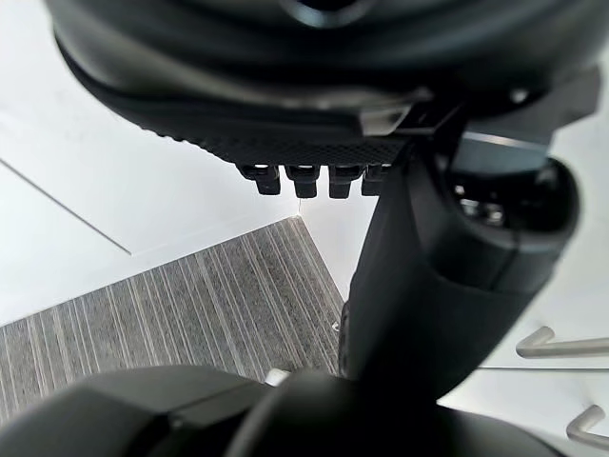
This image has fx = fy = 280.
> The surface at (x=45, y=164) is how far from the surface at (x=171, y=97) in cm?
roughly 38.3 cm
> What's the 3D distance the surface at (x=8, y=227) to the surface at (x=44, y=360) in cm?
roughly 36.7 cm
> Kindly provide the distance between the surface at (x=6, y=91) and the surface at (x=44, y=340). Report lengths in cm.
roughly 57.7 cm
> Find the distance between the surface at (x=45, y=164) and the camera. Report lengths in cm.
roughly 31.1 cm
> From the camera's point of view, which is nearer: the surface at (x=578, y=286) or the surface at (x=6, y=91)?
the surface at (x=578, y=286)
> Tell me the distance between the camera and the surface at (x=8, y=227). Report lengths in cm.
roughly 36.9 cm
